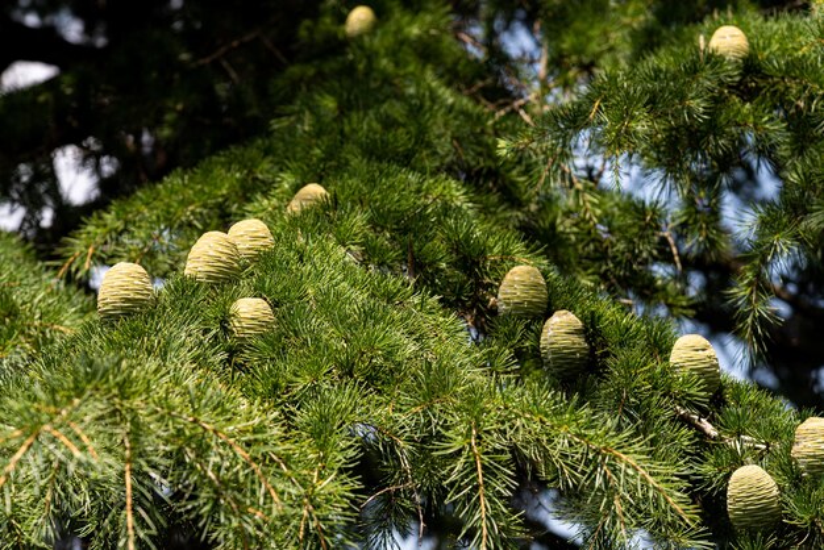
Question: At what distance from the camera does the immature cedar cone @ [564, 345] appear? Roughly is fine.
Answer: Somewhere near 165 centimetres.

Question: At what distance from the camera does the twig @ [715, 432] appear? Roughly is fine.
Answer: Somewhere near 160 centimetres.

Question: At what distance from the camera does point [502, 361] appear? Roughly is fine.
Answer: Somewhere near 164 centimetres.

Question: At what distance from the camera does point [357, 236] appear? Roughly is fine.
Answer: Somewhere near 181 centimetres.

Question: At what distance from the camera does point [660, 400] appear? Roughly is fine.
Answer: Somewhere near 159 centimetres.

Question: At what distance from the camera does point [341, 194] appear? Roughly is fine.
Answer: Somewhere near 191 centimetres.

